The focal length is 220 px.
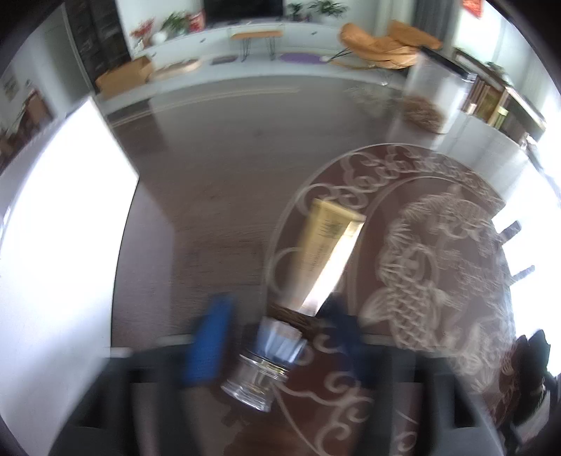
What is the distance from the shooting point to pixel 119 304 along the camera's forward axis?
12.5cm

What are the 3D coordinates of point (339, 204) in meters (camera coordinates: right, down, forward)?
(0.049, -0.029, 0.156)

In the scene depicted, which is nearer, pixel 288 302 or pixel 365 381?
pixel 365 381

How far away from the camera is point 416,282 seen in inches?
5.05

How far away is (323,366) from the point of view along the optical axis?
0.109 meters

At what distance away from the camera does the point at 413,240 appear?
142 millimetres

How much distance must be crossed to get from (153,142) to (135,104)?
18.5 cm

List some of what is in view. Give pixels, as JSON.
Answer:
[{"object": "small glass bottle", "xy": [261, 365]}]

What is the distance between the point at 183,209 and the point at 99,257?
7.8 cm

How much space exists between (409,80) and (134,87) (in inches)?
119.58

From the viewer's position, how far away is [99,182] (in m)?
0.121

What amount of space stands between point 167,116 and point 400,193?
294 mm

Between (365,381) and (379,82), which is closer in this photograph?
(365,381)

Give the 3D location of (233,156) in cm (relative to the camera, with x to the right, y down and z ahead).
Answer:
(-3.8, -7.9, 18.2)

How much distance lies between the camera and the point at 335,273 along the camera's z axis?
0.126 m

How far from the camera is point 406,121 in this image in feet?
0.716

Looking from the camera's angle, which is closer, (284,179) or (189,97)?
(284,179)

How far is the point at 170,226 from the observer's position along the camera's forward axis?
0.152 m
